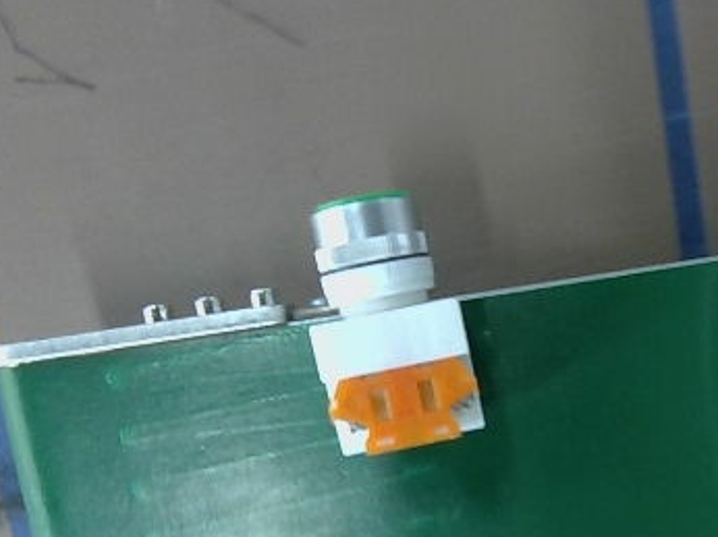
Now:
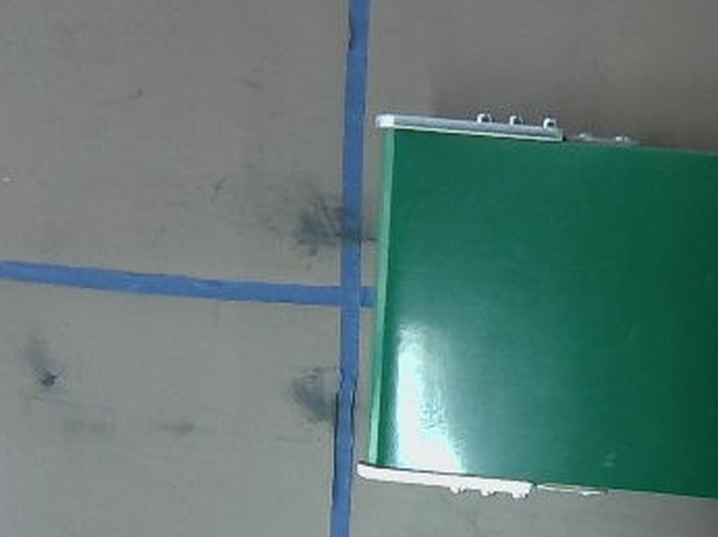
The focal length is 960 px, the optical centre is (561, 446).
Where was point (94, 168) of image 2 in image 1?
out of view
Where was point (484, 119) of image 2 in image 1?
[155, 316]
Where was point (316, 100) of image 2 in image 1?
out of view
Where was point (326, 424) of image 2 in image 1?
out of view
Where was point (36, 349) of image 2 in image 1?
out of view
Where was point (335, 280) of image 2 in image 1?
out of view
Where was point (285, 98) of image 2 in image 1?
out of view
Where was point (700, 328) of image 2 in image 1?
out of view
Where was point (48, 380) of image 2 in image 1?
out of view
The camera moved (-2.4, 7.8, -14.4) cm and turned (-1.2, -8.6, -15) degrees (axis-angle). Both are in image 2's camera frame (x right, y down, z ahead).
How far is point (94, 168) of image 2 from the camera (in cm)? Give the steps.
Same point in image 1: out of view, so can't triangulate
Depth ≈ 49.8 cm
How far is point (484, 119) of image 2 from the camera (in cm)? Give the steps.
Same point in image 1: (155, 316)
Lens distortion: small
Without the rotation = (155, 316) rotated by (1.2, 8.6, 15) degrees = (360, 224)
Shift in x = 360 − 484 = -124 px
Pixels from centre = 360 − 561 = -201 px
Depth = (focal length × move right − pixels from centre × move ahead) ÷ shift = (960 × (-2.4) − (-201) × (-14.4)) ÷ (-124) = (-2304 − 2894.4) ÷ (-124) = -5198.4 ÷ (-124) = 41.9 cm
